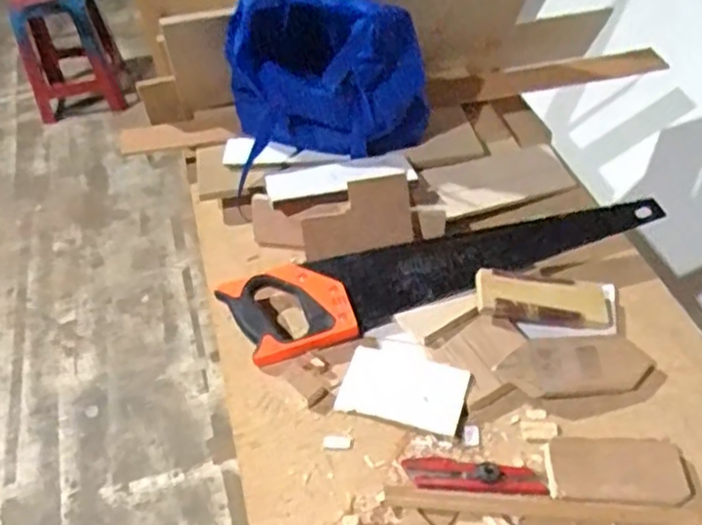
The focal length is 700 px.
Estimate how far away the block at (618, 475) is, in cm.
66.5
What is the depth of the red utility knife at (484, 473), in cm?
67.0
